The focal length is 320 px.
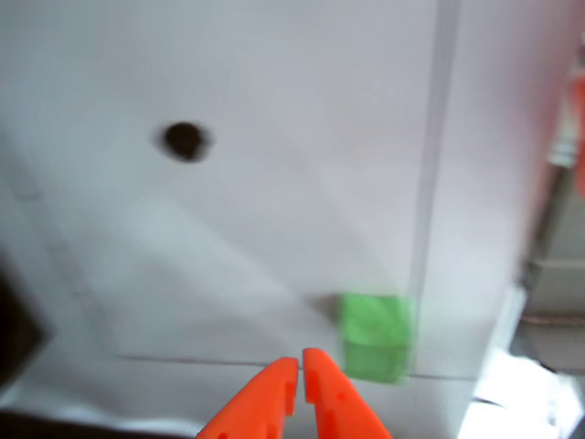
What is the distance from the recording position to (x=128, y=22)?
5.07 inches

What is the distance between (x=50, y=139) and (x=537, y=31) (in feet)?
0.728

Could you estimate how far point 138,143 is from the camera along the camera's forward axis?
0.158 meters

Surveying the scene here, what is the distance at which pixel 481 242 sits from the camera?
158 mm

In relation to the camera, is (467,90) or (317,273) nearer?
(467,90)

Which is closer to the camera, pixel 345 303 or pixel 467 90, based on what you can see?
pixel 467 90

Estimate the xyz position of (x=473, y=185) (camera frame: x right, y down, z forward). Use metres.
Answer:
(0.082, -0.017, 0.143)

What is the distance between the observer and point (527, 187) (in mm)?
139

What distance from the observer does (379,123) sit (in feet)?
0.443

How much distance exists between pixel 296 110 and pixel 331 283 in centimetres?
10.1

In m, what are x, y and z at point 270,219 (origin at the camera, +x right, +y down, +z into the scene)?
(-0.011, -0.002, 0.170)

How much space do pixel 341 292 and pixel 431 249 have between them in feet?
0.187

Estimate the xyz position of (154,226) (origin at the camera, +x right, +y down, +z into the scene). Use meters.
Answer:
(-0.080, 0.001, 0.187)

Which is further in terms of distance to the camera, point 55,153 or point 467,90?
point 55,153

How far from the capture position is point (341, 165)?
0.484 ft

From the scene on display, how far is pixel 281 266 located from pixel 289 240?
0.020m

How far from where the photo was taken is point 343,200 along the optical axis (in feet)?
0.515

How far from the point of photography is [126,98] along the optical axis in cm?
14.7

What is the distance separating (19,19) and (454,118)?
19.2 cm

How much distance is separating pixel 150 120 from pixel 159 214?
0.177 ft

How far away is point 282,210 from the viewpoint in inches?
6.53
